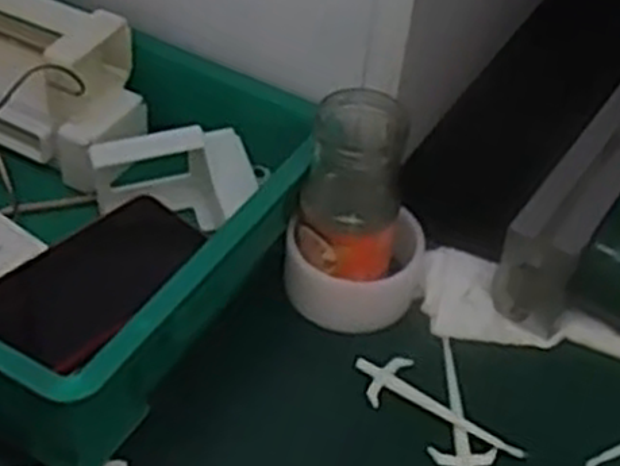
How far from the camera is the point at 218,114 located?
657mm

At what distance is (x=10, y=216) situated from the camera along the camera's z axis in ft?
2.09

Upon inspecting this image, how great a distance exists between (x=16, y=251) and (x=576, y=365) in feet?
1.14

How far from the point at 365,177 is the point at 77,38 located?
0.691 ft

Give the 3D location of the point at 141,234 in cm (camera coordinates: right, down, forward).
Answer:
(-11.9, 0.1, 70.1)

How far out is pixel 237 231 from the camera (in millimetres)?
547

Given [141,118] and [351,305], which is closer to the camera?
[351,305]

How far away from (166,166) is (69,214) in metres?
0.07

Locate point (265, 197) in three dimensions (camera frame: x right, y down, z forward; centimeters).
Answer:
(-2.6, -2.0, 57.0)

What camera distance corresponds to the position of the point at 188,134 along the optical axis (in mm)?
634

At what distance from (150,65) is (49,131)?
8.1cm

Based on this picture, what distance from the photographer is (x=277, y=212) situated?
0.58 m

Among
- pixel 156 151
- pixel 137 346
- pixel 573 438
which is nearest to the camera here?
pixel 137 346

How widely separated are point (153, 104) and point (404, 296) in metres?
0.22

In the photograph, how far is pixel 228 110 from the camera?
0.66 metres

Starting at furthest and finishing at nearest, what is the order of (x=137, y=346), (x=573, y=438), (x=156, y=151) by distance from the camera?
1. (x=156, y=151)
2. (x=573, y=438)
3. (x=137, y=346)

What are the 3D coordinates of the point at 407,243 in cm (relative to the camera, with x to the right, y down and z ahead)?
(5.9, 0.6, 60.2)

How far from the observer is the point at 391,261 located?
23.64 inches

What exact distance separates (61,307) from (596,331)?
1.171 ft

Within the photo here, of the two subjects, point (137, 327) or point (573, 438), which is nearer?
point (137, 327)

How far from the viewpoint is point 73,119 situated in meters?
0.64

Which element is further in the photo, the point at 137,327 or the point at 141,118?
the point at 141,118

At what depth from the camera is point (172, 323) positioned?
521 mm
